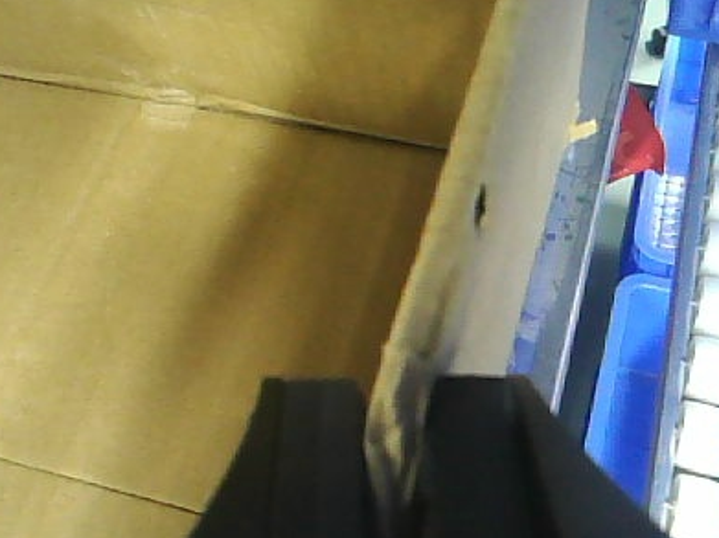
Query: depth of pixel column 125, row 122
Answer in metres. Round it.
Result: 0.37m
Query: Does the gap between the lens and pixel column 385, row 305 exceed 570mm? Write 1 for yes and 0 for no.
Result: 0
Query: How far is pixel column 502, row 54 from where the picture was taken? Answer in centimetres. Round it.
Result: 11cm
